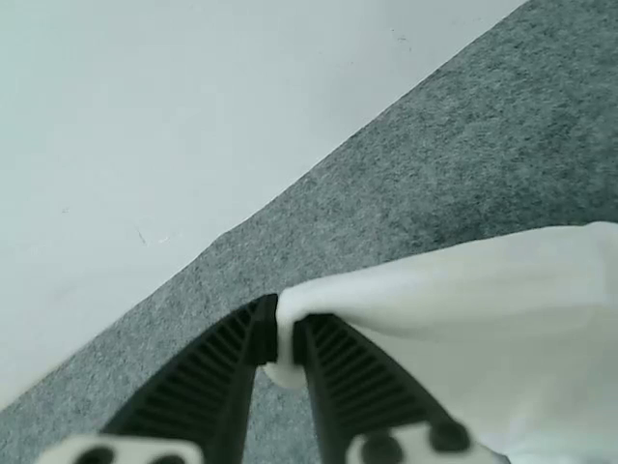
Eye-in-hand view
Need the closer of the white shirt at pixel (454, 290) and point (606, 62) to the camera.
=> The white shirt at pixel (454, 290) is closer to the camera.
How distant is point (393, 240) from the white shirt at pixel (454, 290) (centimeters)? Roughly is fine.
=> Best guess: 13 centimeters.
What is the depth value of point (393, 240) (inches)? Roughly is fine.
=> Around 10 inches.
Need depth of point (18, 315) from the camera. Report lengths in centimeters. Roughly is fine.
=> Approximately 35 centimeters.
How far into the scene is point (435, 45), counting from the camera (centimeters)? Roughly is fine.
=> Close to 28 centimeters.
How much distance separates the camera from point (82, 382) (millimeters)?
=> Roughly 389 millimeters from the viewpoint.
